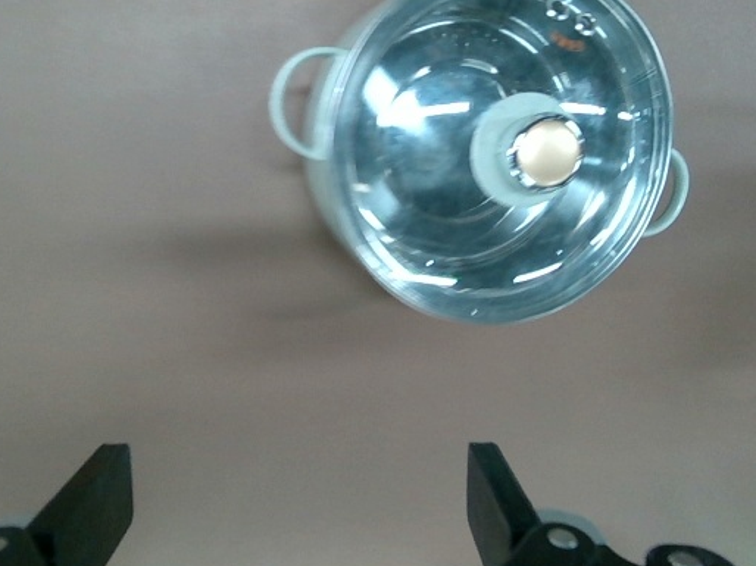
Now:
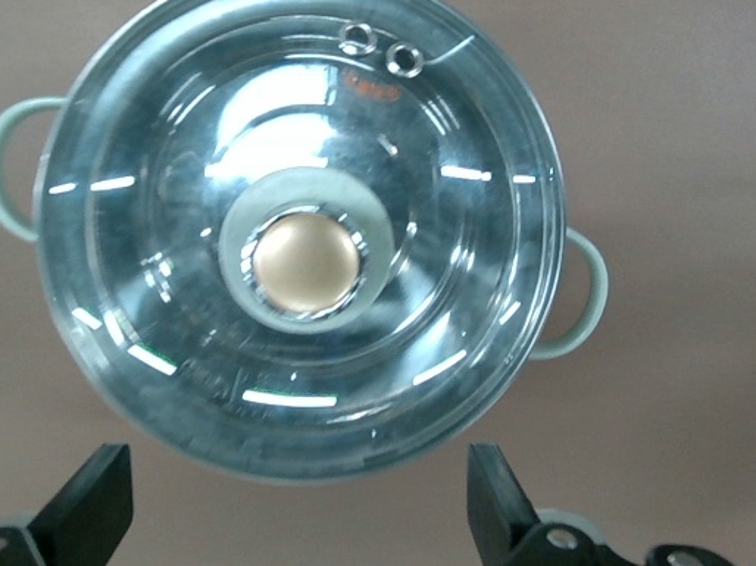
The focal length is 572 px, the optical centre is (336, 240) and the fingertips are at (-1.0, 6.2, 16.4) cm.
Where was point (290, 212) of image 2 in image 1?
[540, 119]
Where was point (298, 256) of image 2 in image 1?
[549, 147]
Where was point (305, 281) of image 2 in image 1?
[551, 165]
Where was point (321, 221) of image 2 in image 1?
[559, 124]
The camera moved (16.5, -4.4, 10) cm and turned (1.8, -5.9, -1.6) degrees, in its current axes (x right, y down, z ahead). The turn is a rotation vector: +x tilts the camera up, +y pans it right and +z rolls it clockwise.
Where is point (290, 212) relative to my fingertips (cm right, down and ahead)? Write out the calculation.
In image 1: (540, 119)
Lens distortion: small
Without the rotation = (540, 119) rotated by (-1.8, 5.9, 1.6) degrees = (611, 140)
Parallax in x = 611 - 290 = 321 px
Pixels from centre = 611 - 336 = 275 px
Depth = (focal length * move right - pixels from centre * move ahead) / parallax = (572 * 16.5 - 275 * 10) / 321 = (9438 - 2750) / 321 = 6688 / 321 = 20.8 cm
Right of the camera = (x - centre x) * depth / focal length = (290 - 336) * 20.8 / 572 = -1.7 cm
Down from the camera = (y - centre y) * depth / focal length = (212 - 240) * 20.8 / 572 = -1.0 cm
From the fingertips = (right, down, depth) - fingertips = (-1.7, -1.0, 20.8) - (-1.0, 6.2, 16.4) = (-0.7, -7.2, 4.4) cm
Between the fingers? no
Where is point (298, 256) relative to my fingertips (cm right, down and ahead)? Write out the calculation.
In image 1: (549, 147)
Lens distortion: small
Without the rotation = (549, 147) rotated by (-1.8, 5.9, 1.6) degrees = (620, 169)
Parallax in x = 620 - 298 = 322 px
Pixels from centre = 620 - 336 = 284 px
Depth = (focal length * move right - pixels from centre * move ahead) / parallax = (572 * 16.5 - 284 * 10) / 322 = (9438 - 2840) / 322 = 6598 / 322 = 20.5 cm
Right of the camera = (x - centre x) * depth / focal length = (298 - 336) * 20.5 / 572 = -1.4 cm
Down from the camera = (y - centre y) * depth / focal length = (256 - 240) * 20.5 / 572 = 0.6 cm
From the fingertips = (right, down, depth) - fingertips = (-1.4, 0.6, 20.5) - (-1.0, 6.2, 16.4) = (-0.4, -5.6, 4.1) cm
Between the fingers? no
